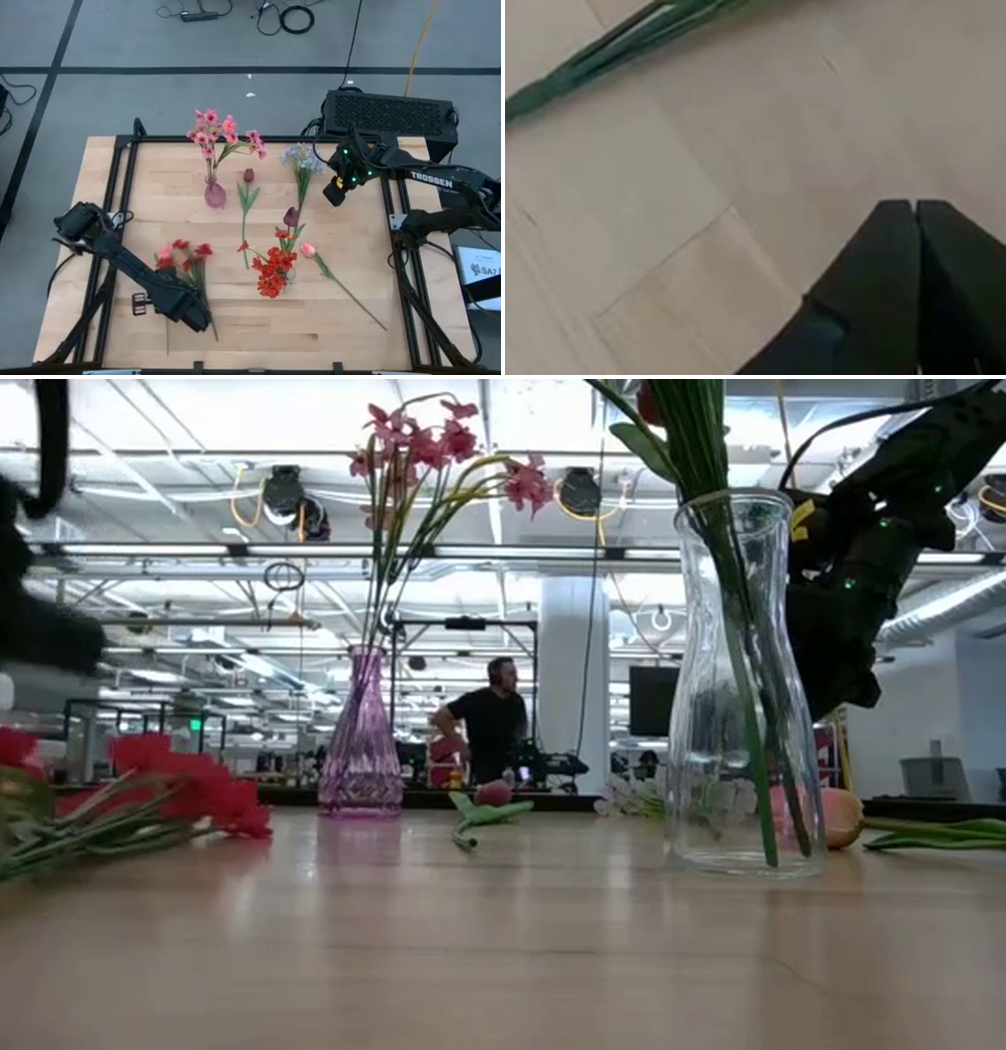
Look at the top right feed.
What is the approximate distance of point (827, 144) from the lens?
183 millimetres

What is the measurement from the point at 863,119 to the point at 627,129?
6.0 centimetres

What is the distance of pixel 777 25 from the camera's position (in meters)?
0.187

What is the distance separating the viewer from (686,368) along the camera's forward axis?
7.69 inches

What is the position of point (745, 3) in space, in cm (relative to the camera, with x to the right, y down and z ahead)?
(-0.2, -4.3, 18.2)

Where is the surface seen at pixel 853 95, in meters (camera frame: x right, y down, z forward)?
(0.023, -0.021, 0.181)

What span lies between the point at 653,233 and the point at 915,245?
0.383 feet

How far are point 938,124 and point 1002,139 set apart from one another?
0.014m

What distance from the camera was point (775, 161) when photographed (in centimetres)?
18.7

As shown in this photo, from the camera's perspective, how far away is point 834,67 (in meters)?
0.182

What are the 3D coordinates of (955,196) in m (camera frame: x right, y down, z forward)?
(0.044, 0.002, 0.173)

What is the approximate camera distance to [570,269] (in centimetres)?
20.6

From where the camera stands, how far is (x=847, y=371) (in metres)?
0.063

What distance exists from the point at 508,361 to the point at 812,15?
115mm

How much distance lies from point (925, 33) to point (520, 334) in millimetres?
125

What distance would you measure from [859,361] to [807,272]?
121 mm

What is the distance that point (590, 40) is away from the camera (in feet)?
0.667

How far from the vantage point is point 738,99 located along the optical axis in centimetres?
19.0
